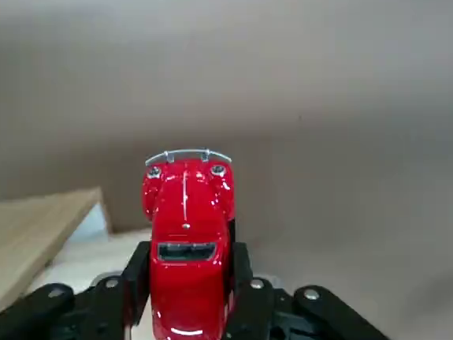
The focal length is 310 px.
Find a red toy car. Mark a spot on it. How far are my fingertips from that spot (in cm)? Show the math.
Where the fingertips would meet: pixel (193, 257), depth ≈ 15.6 cm
Red toy car: pixel (188, 201), depth ≈ 13.6 cm
Ahead = object depth - fingertip depth = 13.6 - 15.6 = -2.0 cm
Right of the fingertips ≈ -0.1 cm
Down from the fingertips ≈ -3.1 cm
Total distance = √(ahead² + right² + down²) = √((-2.0)² + (-0.1)² + (-3.1)²) = 3.7 cm
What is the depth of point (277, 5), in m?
0.33
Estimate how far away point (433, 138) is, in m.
0.37
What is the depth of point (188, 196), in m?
0.14
